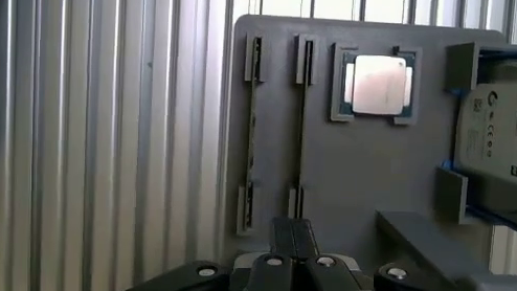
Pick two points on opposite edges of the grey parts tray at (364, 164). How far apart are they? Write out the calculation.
Real size ≈ 17.2 cm
Opposite edges: (230, 136), (451, 150)
Size in the image = √((451 − 230)² + (150 − 136)²) = 221 px
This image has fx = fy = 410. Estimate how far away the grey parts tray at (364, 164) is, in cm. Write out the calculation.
Distance = focal length × real size / size in the image = 410 × 17.2 / 221 = 31.9 cm
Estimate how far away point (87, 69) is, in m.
0.312
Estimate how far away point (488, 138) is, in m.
0.273
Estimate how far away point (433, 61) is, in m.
0.313
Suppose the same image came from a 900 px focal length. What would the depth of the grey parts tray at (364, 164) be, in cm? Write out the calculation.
Distance = focal length × real size / size in the image = 900 × 17.2 / 221 = 70.0 cm
